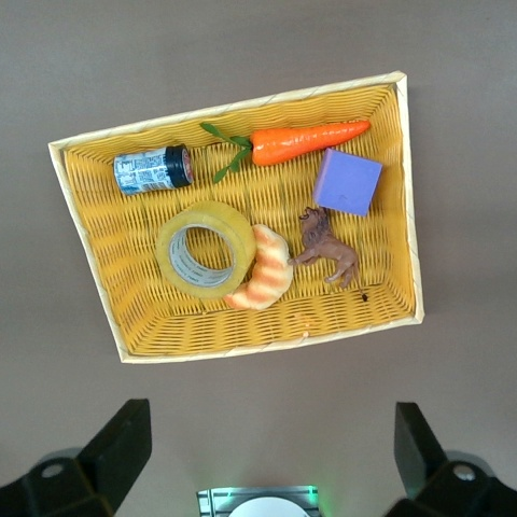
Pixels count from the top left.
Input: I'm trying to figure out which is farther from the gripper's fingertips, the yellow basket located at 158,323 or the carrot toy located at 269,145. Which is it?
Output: the yellow basket
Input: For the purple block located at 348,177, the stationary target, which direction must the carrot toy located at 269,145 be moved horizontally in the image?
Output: right
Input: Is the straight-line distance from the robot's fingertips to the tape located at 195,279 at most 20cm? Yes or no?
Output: no
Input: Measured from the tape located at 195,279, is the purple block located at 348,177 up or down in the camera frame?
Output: up
